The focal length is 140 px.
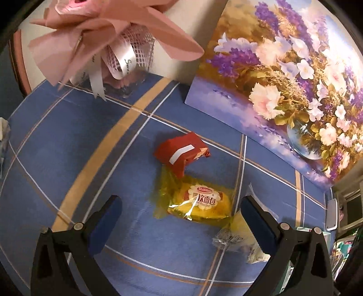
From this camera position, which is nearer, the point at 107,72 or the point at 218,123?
the point at 107,72

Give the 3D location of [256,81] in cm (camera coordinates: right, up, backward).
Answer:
(14.4, 14.1, -20.9)

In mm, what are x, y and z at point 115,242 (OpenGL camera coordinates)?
(-86, -113, -143)

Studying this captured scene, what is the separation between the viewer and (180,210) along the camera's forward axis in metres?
0.156

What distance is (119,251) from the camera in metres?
0.138

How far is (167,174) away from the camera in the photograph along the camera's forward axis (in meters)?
0.188

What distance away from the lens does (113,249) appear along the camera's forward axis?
0.449 ft

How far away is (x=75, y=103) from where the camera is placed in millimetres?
228

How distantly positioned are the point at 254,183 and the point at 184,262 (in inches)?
7.33

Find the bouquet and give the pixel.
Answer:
(95,34)

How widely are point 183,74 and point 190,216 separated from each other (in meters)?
0.330

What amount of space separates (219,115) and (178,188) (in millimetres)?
195

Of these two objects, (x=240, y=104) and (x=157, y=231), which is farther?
(x=240, y=104)

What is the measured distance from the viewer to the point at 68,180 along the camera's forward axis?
0.160m

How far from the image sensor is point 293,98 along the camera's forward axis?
0.194 meters

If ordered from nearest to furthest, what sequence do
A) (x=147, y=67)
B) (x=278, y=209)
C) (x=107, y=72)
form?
(x=107, y=72) < (x=278, y=209) < (x=147, y=67)

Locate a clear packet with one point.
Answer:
(229,239)

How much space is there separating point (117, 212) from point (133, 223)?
84mm

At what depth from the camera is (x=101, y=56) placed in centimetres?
15.1
